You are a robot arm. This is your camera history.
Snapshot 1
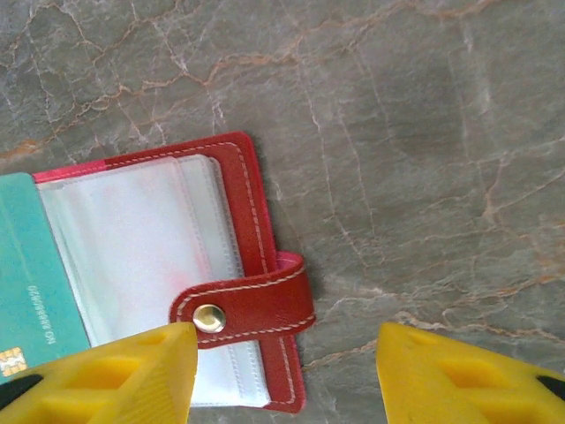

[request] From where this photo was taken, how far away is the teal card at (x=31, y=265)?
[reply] around 13.0cm
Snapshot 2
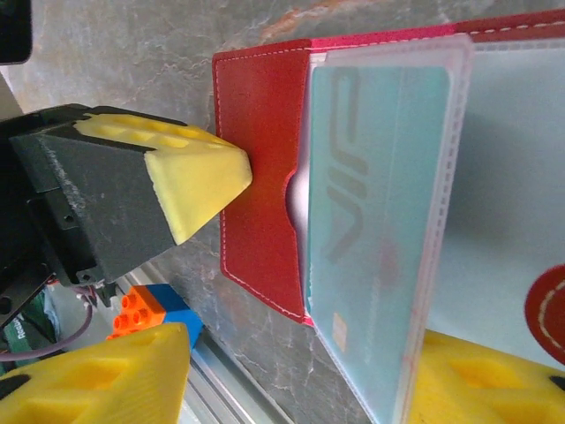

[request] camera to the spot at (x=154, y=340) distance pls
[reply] around 7.8cm
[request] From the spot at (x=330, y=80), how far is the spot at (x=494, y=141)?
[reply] around 4.4cm
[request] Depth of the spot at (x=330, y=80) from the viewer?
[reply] around 9.3cm
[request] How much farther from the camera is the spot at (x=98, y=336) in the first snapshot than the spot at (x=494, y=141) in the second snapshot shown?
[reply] 5.9cm
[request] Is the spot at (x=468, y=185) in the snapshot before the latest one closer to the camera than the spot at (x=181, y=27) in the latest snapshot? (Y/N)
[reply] Y
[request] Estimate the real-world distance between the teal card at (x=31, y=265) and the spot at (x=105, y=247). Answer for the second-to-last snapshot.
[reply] around 3.0cm
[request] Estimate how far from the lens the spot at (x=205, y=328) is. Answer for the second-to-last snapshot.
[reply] around 10.8cm
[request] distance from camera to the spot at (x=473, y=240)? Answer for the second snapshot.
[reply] around 9.2cm
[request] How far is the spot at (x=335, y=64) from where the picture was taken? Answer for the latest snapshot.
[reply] around 9.2cm
